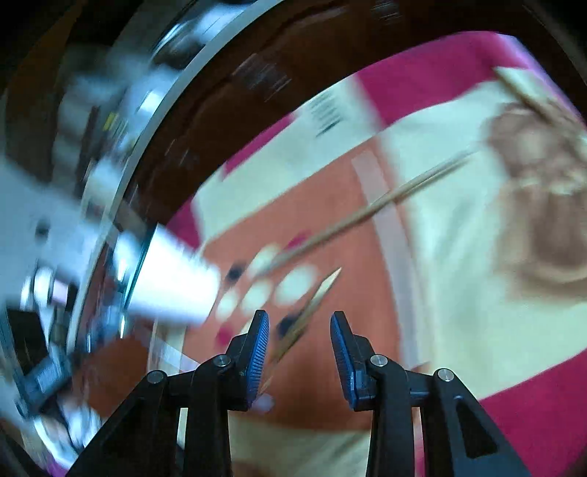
Input: At which pixel can you see a short wooden chopstick, and how far away, in cm? Not visible? Then just say 'none'.
Output: [316, 301], 19 centimeters
Input: Can you tell how far the spot at pixel [313, 149] is from the camera?
Output: 26 centimeters
Input: Would you say the spot at pixel [191, 89] is behind the spot at pixel [397, 188], depth-wise, from the camera's view?
Output: yes
